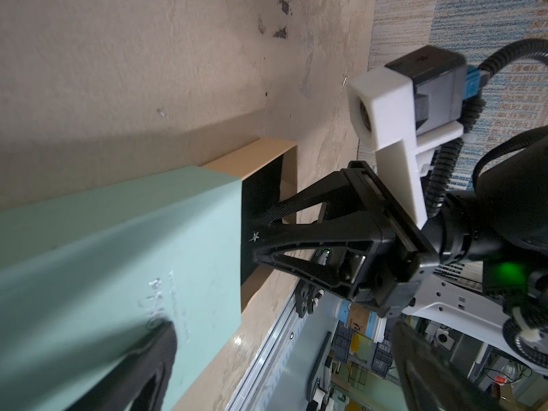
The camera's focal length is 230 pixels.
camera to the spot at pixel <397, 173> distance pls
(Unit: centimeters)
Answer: About 13.7 centimeters.
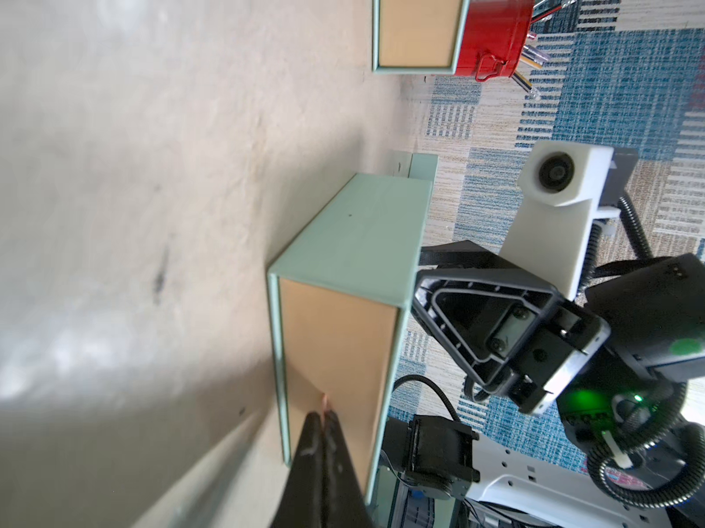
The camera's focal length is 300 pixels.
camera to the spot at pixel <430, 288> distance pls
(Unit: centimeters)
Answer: About 16.1 centimeters.
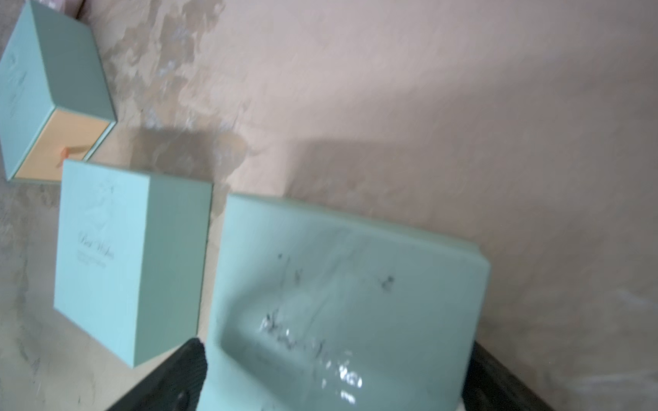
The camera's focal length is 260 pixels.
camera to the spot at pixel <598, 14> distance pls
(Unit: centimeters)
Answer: About 8.4 centimeters.
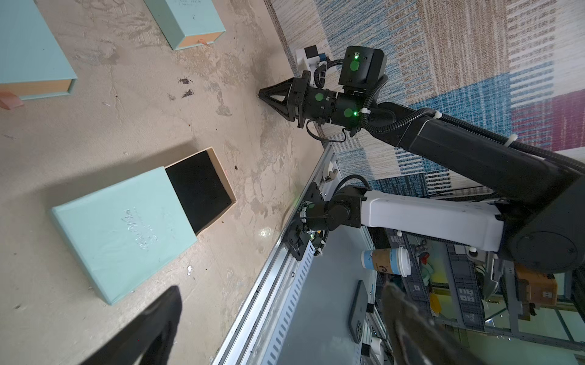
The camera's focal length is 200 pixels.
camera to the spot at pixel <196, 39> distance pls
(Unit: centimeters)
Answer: About 29.8 centimeters.
